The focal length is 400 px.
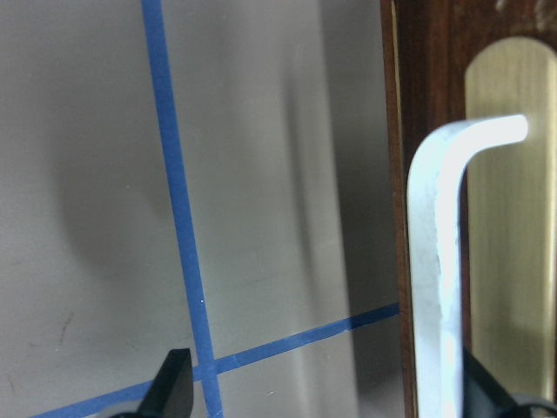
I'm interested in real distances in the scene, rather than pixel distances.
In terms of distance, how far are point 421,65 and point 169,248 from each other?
160 millimetres

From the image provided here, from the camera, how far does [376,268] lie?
293 mm

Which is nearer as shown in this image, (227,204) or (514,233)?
(514,233)

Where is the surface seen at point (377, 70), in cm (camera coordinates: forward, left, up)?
(26.9, -6.4, 9.4)

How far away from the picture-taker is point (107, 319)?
22.3 centimetres

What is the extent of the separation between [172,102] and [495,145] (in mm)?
163

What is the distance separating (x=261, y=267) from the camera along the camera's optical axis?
0.838 feet

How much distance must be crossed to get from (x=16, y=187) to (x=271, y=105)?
14.2 centimetres

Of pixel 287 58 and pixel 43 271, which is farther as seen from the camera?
pixel 287 58

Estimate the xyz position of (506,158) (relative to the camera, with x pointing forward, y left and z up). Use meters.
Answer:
(0.127, -0.071, 0.017)

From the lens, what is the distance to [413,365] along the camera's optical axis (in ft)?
0.547

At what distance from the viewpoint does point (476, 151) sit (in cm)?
11.9

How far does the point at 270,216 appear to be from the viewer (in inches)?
9.96

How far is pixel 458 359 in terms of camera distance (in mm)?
124

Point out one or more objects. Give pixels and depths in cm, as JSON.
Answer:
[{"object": "handle", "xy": [435, 260], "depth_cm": 12.0}]

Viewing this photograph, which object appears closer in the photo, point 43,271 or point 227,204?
point 43,271

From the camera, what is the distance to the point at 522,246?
126mm

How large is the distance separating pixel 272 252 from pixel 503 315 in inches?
5.74
